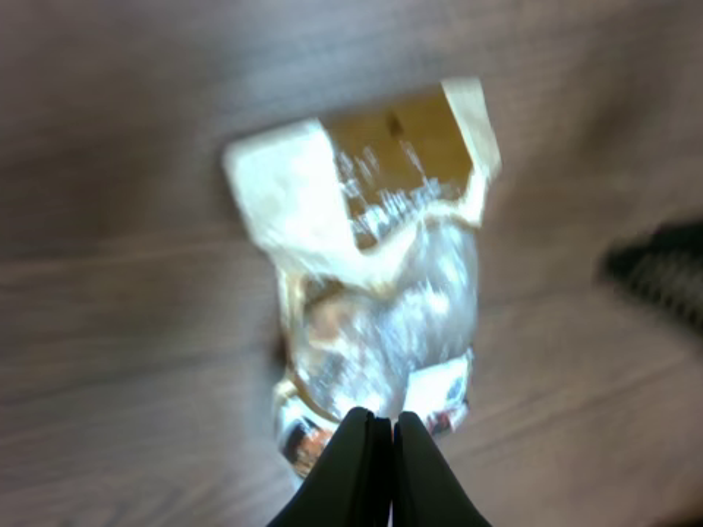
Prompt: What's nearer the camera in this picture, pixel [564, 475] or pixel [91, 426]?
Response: pixel [91, 426]

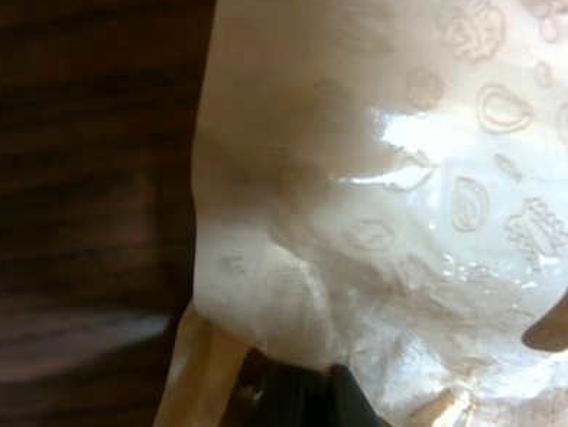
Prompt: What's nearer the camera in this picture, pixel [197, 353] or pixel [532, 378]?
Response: pixel [197, 353]

